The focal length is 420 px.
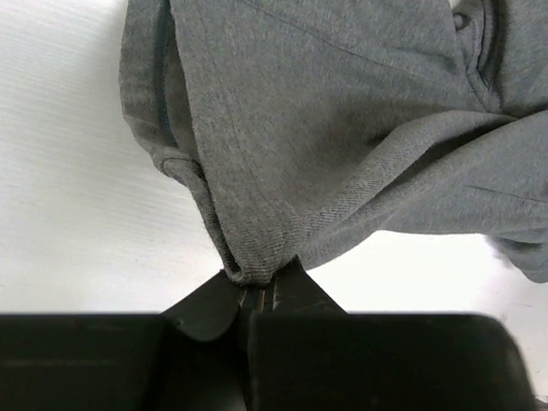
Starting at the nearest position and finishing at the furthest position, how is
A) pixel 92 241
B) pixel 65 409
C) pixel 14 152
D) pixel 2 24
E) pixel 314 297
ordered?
1. pixel 65 409
2. pixel 314 297
3. pixel 2 24
4. pixel 14 152
5. pixel 92 241

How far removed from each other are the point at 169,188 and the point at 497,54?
0.746ft

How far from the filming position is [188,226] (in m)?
0.31

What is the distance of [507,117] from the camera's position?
28.0 cm

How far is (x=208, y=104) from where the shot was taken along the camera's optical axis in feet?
0.65

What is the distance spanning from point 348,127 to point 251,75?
70 millimetres

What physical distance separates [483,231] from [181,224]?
23.2 centimetres

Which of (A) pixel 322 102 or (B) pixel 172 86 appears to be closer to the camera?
(B) pixel 172 86

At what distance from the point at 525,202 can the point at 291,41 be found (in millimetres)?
211

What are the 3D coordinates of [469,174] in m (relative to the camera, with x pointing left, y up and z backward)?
(-0.133, 0.021, -0.281)

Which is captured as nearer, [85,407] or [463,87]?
[85,407]

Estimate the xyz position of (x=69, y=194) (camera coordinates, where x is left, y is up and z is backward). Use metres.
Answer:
(0.131, 0.007, -0.274)

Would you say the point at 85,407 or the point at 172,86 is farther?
the point at 172,86

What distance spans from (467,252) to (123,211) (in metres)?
0.31

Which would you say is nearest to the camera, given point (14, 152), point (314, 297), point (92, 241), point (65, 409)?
point (65, 409)

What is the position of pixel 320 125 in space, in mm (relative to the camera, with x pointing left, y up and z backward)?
(-28, 49, -257)

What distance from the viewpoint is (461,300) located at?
0.44 meters

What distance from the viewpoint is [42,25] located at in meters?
0.22

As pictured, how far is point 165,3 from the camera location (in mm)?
214

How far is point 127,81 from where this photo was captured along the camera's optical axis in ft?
0.71

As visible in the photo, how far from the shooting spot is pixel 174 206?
0.971 feet

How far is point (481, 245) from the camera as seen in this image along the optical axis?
0.40 metres

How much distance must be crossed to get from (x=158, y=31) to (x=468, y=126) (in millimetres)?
193
